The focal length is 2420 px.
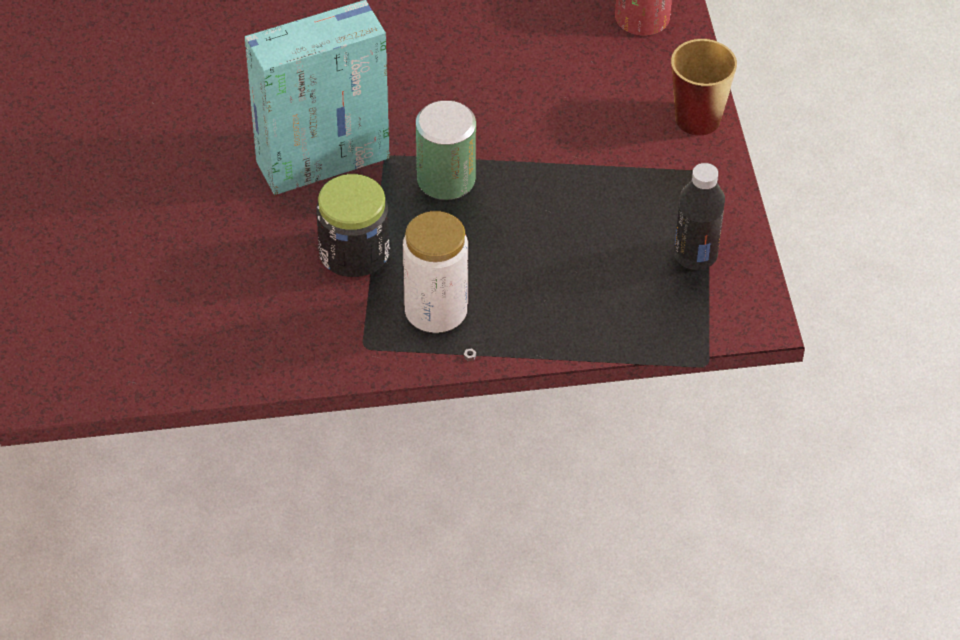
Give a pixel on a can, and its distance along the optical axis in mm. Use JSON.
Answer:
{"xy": [446, 149], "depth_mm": 2968}

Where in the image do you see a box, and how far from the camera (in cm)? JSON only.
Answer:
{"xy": [319, 96], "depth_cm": 294.9}

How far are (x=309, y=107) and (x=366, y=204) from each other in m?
0.15

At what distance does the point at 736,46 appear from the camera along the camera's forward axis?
4381 mm

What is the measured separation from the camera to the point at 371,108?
3.00 m

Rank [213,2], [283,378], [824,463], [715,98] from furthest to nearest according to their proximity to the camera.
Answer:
1. [824,463]
2. [213,2]
3. [715,98]
4. [283,378]

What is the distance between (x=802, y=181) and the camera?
4173 mm

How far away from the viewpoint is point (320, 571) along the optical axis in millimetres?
3660

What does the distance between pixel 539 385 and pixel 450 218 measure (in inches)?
9.05

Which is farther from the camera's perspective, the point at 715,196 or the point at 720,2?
the point at 720,2

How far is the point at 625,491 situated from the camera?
12.328 feet

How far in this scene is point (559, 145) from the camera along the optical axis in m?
3.11

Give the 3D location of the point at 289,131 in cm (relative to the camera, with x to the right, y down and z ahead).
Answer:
(-23.4, -23.2, 297.2)

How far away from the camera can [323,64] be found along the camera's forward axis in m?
2.91

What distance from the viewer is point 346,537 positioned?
12.136ft

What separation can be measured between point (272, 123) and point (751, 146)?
4.825 ft

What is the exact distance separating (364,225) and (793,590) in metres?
1.10

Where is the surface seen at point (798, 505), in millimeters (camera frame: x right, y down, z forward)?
(494, 288, 3744)

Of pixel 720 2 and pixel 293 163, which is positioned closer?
pixel 293 163
